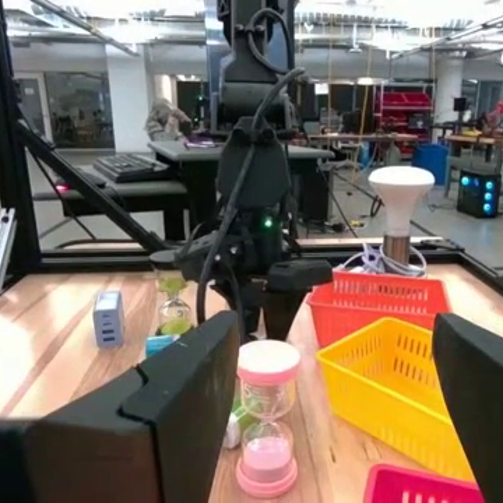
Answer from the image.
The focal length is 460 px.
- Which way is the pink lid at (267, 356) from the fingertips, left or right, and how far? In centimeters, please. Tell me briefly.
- Looks like 2.9 centimetres to the left.
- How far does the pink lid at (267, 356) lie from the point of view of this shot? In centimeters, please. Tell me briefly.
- That's 30.0 centimetres.
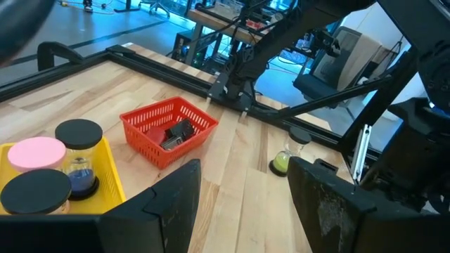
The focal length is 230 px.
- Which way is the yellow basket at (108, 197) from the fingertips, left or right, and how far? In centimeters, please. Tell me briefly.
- Looks like 16.5 centimetres to the left.
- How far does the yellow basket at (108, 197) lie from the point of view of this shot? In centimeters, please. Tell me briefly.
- That's 29.7 centimetres.
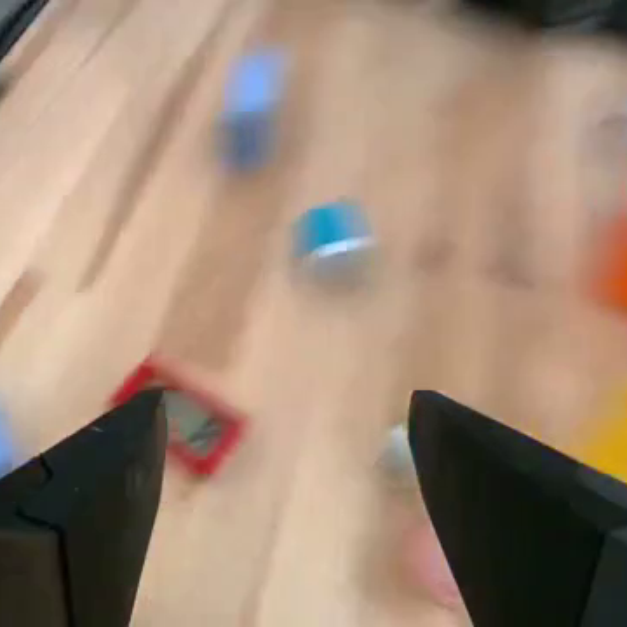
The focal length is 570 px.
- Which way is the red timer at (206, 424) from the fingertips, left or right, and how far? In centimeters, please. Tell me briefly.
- Looks like 2.6 centimetres to the left.
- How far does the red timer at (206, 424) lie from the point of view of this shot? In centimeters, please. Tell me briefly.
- That's 27.9 centimetres.
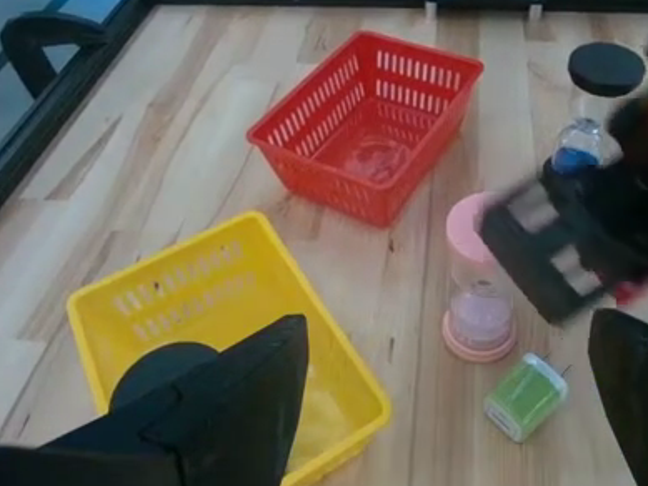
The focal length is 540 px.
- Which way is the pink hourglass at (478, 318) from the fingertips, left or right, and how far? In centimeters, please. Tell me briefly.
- Looks like 2.9 centimetres to the right.
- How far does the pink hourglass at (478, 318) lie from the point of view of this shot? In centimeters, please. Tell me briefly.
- That's 29.4 centimetres.
